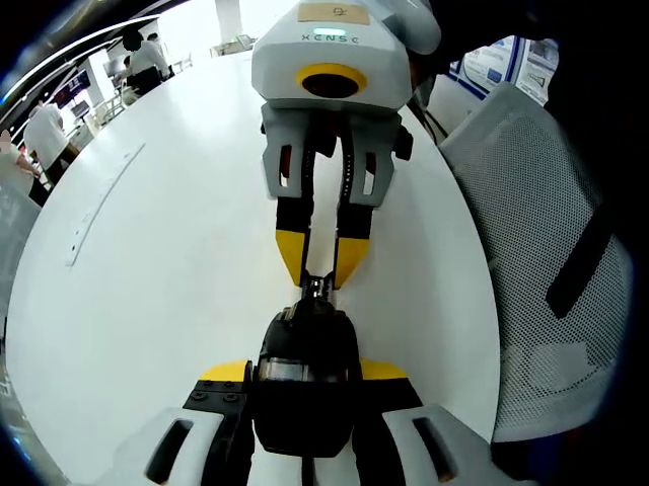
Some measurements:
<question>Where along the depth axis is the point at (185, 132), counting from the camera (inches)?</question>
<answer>The point at (185, 132) sits about 13.0 in away.</answer>
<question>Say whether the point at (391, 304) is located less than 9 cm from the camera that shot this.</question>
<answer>No.</answer>
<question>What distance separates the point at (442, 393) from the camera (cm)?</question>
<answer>Its depth is about 12.9 cm.</answer>
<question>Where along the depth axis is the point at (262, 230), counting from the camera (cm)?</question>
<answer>I'd say 20.3 cm.</answer>
